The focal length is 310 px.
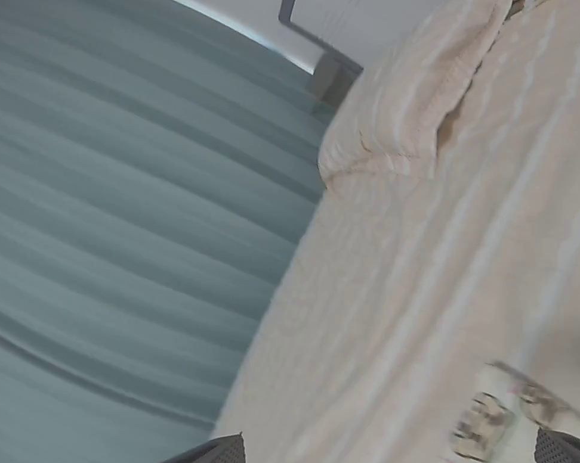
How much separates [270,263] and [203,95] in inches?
31.19

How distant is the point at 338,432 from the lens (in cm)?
31.8

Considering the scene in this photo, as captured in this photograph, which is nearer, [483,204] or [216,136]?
[483,204]

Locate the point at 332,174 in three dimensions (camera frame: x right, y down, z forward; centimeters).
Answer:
(12.8, -17.8, 96.8)

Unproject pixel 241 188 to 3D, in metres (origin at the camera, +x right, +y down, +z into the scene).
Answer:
(-0.214, -0.190, 1.396)

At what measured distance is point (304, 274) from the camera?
0.83 metres

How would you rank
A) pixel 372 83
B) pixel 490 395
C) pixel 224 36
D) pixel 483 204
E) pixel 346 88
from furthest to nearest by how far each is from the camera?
pixel 224 36, pixel 346 88, pixel 372 83, pixel 483 204, pixel 490 395

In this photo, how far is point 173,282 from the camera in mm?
1381

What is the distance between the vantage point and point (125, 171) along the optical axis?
1316 mm

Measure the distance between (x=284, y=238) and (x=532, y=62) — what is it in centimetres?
120.9

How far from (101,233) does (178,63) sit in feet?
2.56

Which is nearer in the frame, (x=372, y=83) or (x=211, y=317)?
(x=372, y=83)

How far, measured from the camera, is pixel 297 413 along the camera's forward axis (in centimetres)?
45.8

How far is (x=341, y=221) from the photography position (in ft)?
2.40

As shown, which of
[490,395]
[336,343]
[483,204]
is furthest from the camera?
[336,343]

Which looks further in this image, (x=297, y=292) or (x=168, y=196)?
(x=168, y=196)

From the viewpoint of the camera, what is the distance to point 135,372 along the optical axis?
138.0 cm

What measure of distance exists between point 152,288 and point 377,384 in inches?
50.87

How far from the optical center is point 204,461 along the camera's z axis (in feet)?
0.23

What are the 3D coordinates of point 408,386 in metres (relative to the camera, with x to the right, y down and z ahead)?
(0.105, 0.143, 0.246)

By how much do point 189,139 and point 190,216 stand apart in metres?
0.32

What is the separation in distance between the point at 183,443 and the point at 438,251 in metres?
1.75

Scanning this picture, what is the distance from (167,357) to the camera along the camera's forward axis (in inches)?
55.18
